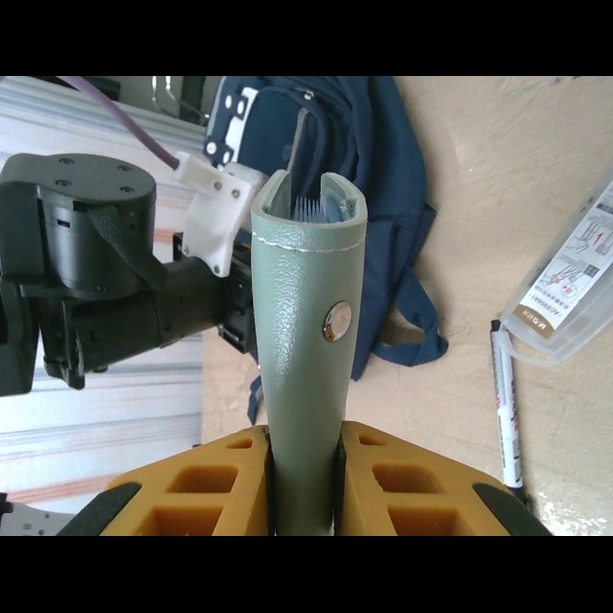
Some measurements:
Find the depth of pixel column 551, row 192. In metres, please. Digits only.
0.220

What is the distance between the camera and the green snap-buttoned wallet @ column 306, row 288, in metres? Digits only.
0.057

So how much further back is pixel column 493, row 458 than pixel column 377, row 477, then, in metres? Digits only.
0.174

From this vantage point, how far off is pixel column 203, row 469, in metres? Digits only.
0.071

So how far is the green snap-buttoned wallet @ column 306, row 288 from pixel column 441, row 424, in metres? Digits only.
0.263

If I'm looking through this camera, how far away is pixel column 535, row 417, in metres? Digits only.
0.222

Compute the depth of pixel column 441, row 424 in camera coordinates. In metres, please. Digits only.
0.280

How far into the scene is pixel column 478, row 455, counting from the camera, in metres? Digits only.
0.253

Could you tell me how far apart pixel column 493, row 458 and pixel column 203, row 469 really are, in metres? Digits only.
0.235

